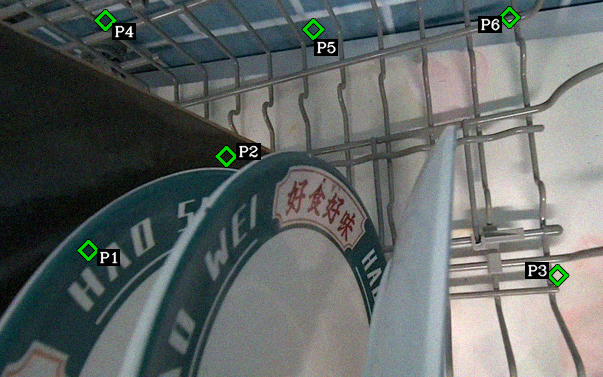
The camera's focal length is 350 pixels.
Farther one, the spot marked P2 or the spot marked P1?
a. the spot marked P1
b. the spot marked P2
b. the spot marked P2
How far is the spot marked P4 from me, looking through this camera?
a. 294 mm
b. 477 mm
a. 294 mm
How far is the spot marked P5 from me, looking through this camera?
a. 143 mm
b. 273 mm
b. 273 mm
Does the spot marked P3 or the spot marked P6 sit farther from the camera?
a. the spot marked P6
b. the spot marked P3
a. the spot marked P6
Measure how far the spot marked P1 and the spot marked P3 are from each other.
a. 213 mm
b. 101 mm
a. 213 mm
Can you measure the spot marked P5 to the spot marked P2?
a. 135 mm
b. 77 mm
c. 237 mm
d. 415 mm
a. 135 mm
